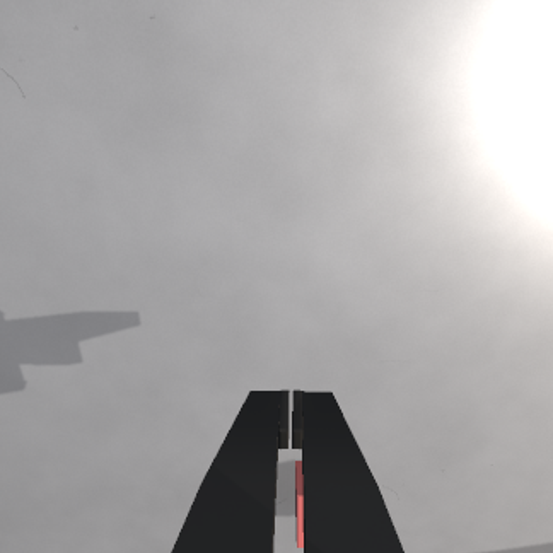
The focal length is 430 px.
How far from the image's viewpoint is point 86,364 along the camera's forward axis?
19.1 centimetres

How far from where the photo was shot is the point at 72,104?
0.503 ft

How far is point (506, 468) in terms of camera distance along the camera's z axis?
0.694 ft

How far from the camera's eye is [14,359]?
19.1cm

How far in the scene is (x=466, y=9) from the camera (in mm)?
140

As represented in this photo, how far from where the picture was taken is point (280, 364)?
0.624 ft

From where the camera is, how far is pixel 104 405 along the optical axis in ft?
0.654

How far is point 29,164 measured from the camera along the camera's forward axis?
0.161m
